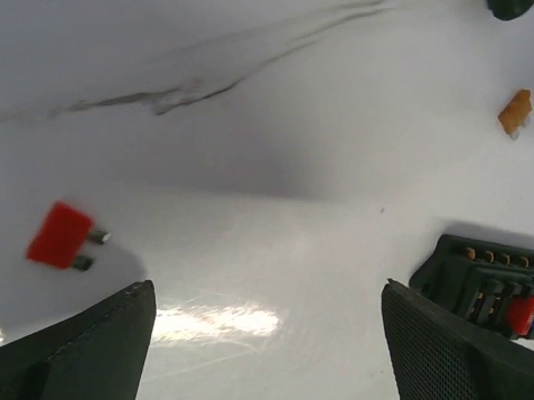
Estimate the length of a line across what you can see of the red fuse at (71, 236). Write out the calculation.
Real size ≈ 1.9 cm
Opposite edges: (55, 266), (84, 215)
Size in pixels = √((84 − 55)² + (266 − 215)²) = 59 px
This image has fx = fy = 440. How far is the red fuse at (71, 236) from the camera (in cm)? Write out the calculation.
Distance = focal length × real size ÷ size in pixels = 440 × 1.9 ÷ 59 = 14.2 cm
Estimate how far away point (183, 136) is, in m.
0.142
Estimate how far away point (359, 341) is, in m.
0.216
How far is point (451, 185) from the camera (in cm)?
21.0
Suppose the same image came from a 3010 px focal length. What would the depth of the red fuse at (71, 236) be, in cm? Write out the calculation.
Distance = focal length × real size ÷ size in pixels = 3010 × 1.9 ÷ 59 = 96.9 cm
